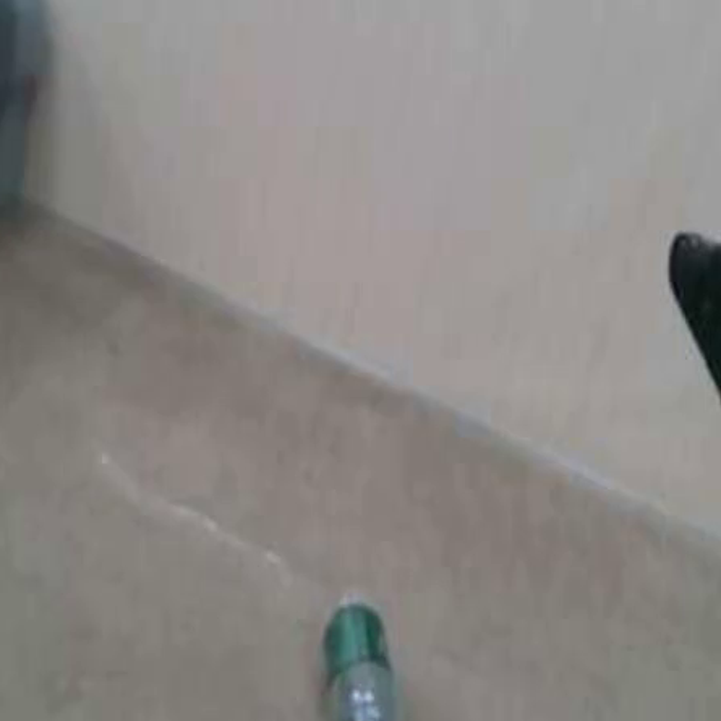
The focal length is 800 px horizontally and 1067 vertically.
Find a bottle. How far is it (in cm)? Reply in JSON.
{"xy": [363, 707], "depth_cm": 62.4}
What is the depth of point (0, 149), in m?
1.233
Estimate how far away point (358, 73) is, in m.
1.099
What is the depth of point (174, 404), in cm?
98.0
